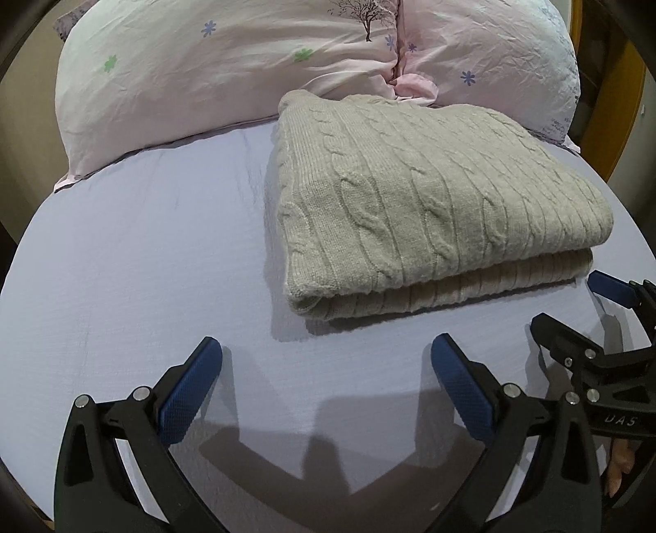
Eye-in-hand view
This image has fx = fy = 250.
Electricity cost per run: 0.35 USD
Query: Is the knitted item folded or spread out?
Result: It is folded.
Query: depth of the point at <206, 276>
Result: That's 13.7 cm.
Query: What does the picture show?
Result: Black grippers with blue pads are over a bed that has a cream cable-knit item and printed pillows on it.
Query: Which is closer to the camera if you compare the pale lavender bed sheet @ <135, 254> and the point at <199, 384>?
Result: The point at <199, 384>, by the look of it.
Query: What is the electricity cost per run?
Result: The electricity cost per run is 0.35 USD.
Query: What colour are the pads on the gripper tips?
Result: Dark blue
